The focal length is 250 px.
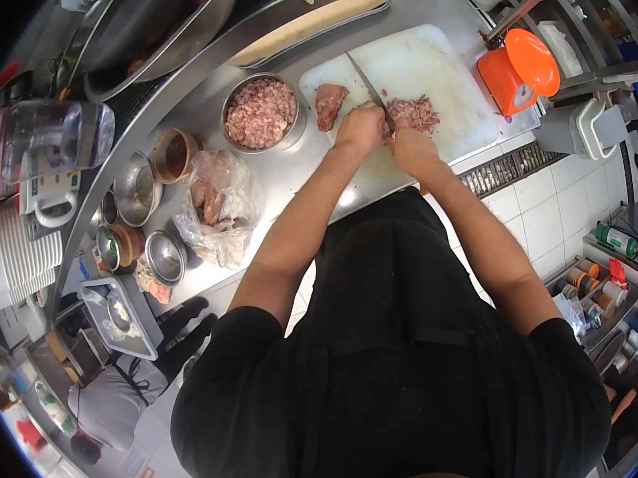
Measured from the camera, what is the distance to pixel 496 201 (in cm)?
122.7

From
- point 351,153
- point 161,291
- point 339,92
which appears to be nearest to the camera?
point 351,153

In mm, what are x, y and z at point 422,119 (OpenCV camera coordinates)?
(223, -265, 457)

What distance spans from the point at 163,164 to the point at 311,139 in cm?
43.5

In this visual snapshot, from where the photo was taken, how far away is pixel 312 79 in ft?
1.57

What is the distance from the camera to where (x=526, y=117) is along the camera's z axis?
0.41 metres

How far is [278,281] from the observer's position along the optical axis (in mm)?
340

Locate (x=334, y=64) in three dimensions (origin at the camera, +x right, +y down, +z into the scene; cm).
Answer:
(2.8, -40.0, 45.8)

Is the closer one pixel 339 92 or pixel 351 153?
pixel 351 153

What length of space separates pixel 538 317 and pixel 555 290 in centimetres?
172.4

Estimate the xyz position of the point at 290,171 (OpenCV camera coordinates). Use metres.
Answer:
(-0.069, -0.162, 0.570)

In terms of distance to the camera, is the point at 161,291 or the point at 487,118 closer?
the point at 487,118

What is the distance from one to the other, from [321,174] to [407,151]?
15.8cm

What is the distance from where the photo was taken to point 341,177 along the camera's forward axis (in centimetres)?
40.6

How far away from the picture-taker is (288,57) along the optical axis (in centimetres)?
49.0

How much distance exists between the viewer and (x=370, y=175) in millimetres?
521

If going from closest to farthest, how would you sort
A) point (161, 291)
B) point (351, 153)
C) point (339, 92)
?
1. point (351, 153)
2. point (339, 92)
3. point (161, 291)

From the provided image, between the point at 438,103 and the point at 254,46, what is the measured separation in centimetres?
46.7

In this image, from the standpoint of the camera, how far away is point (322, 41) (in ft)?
1.51

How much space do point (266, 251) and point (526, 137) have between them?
1731 mm

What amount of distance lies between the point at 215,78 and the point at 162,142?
0.23m

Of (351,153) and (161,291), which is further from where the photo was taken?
(161,291)

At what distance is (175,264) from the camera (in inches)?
26.59
